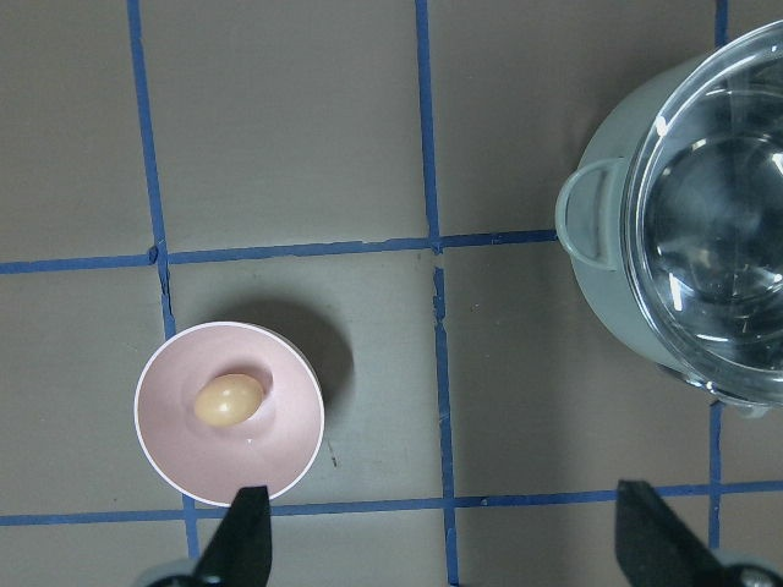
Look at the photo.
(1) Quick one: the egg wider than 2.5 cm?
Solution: Yep.
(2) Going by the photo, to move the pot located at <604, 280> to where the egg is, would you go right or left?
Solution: Left.
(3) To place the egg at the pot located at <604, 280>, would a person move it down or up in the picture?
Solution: Up.
